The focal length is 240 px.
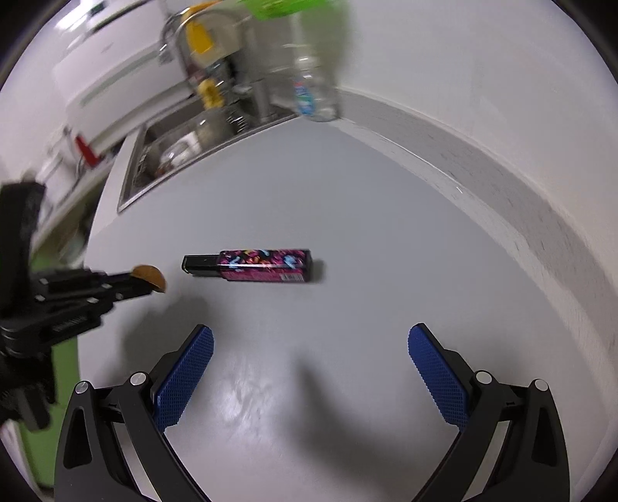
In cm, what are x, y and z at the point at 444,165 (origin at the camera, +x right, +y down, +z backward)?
(16.7, -12.1, -24.5)

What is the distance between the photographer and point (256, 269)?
18.9cm

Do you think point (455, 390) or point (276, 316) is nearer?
point (455, 390)

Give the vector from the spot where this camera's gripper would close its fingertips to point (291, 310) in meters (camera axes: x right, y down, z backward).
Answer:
(-0.017, 0.002, -0.058)

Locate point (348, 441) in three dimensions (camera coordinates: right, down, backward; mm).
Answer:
(25, 122, -126)

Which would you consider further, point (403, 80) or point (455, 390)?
point (403, 80)

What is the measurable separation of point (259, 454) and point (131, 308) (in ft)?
0.671

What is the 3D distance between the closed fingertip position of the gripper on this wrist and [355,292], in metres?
0.069

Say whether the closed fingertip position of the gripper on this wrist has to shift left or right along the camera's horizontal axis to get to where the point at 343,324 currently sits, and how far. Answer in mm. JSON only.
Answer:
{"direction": "right", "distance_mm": 23}

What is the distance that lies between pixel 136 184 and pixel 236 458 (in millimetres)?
526

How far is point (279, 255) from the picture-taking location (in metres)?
0.191

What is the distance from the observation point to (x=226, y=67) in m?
0.463

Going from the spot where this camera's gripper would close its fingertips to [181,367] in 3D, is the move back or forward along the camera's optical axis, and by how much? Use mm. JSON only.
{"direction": "back", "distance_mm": 56}

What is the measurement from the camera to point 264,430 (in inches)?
5.38

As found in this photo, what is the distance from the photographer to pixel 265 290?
0.658ft

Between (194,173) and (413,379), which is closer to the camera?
(413,379)

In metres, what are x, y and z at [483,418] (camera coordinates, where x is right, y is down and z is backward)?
(0.050, 0.046, -0.044)

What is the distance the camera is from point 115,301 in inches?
5.33

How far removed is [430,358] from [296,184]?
242 millimetres

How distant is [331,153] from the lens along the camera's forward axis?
30.5 centimetres

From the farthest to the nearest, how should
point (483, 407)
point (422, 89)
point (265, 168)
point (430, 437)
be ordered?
point (265, 168)
point (422, 89)
point (430, 437)
point (483, 407)

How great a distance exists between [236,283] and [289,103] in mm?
460

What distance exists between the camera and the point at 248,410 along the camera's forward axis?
0.146m

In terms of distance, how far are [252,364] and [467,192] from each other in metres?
0.291

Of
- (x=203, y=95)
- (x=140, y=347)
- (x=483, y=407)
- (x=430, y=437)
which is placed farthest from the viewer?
(x=203, y=95)

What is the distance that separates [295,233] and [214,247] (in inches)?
3.46

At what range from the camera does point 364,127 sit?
0.335 meters
